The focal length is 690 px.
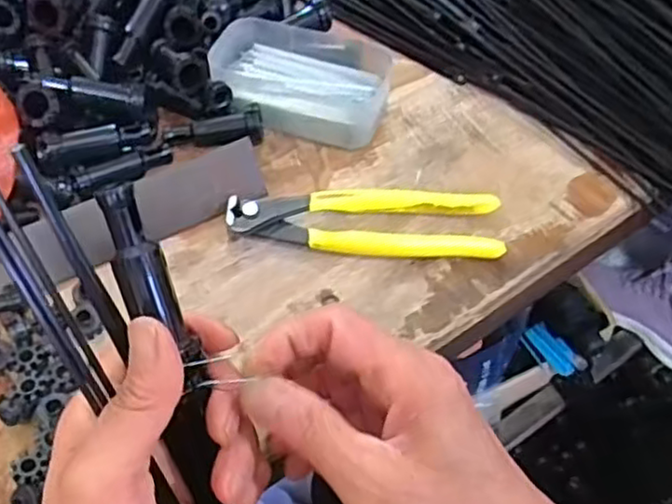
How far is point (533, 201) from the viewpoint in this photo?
18.42 inches

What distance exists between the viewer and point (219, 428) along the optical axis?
0.242 m

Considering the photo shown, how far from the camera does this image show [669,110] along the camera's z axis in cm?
48.6

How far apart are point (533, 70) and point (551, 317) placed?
556 mm

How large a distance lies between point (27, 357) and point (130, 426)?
0.180 metres

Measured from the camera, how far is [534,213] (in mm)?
461

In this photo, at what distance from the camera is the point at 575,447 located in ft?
3.312

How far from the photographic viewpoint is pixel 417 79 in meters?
0.542

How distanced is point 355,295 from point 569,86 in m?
0.226

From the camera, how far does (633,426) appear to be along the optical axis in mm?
1000

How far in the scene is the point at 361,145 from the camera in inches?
19.32

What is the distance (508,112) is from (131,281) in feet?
1.187

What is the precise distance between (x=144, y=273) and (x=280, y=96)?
0.918 feet

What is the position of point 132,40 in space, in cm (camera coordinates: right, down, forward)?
(-13.8, -13.5, 48.7)

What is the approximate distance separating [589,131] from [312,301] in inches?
9.06

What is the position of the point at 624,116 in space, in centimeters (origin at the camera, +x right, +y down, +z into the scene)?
(18.9, -8.2, 49.7)

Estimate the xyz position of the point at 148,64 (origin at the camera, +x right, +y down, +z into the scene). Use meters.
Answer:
(-0.129, -0.121, 0.491)

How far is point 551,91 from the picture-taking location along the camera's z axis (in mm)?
517
